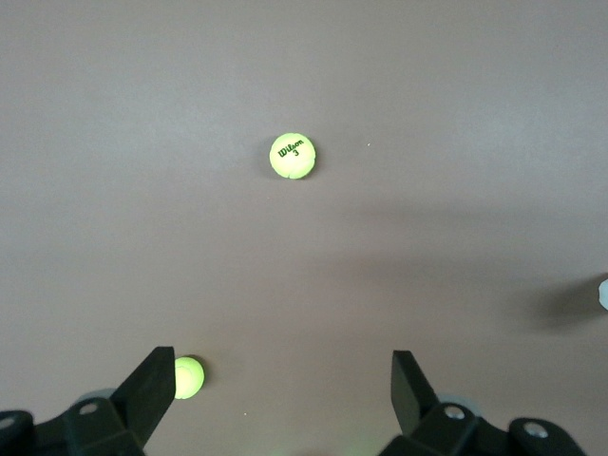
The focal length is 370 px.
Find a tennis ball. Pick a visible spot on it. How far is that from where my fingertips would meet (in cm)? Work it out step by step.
Where the fingertips would meet: pixel (283, 371), depth ≈ 16.4 cm
Tennis ball: pixel (292, 151), depth ≈ 53.3 cm
Forward = object depth - fingertip depth = 53.3 - 16.4 = 36.9 cm
Right of the fingertips ≈ -1.1 cm
Down from the fingertips ≈ -17.9 cm
Distance = √(forward² + right² + down²) = √(36.9² + (-1.1)² + (-17.9)²) = 41.0 cm
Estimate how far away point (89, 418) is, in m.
0.102
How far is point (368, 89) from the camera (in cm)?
57.6
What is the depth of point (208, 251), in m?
0.622
